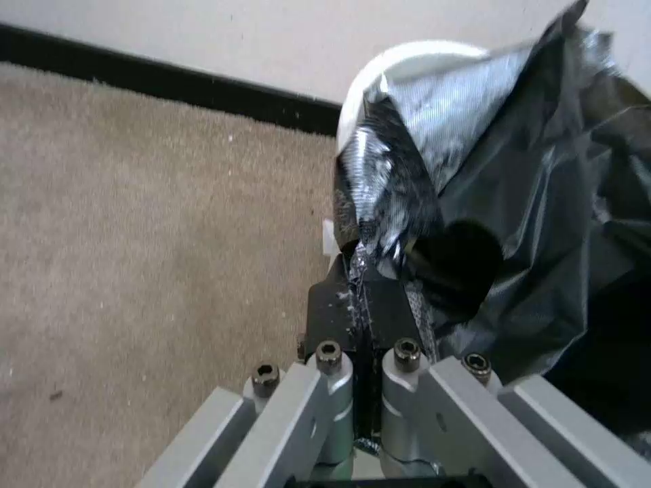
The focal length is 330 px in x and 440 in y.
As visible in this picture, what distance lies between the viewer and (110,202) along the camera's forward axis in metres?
0.458

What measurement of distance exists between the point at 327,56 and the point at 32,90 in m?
0.473

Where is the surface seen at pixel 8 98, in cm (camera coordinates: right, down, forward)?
(-48.7, -17.3, 49.8)

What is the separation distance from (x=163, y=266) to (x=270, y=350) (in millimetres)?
165

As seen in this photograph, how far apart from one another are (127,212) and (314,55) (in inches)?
12.95

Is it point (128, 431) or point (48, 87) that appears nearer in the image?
point (128, 431)

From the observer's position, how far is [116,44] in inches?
20.48

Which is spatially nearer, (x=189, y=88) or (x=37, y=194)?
(x=37, y=194)

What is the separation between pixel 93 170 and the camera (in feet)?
1.560

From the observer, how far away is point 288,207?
524mm

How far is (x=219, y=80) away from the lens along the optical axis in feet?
1.817

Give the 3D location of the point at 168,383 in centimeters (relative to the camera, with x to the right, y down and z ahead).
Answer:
(-17.5, 11.3, 36.6)

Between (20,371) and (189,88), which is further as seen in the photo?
(189,88)

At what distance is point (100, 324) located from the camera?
380 millimetres

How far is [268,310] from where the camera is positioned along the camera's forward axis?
434 millimetres

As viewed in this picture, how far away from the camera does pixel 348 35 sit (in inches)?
19.76

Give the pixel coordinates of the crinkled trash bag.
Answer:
[515, 224]

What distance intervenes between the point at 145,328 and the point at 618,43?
2.410 ft
